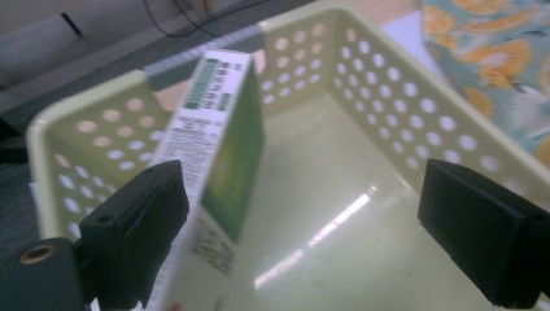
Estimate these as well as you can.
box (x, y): [227, 149]
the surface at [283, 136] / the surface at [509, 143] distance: 15 cm
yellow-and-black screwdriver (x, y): Not in frame
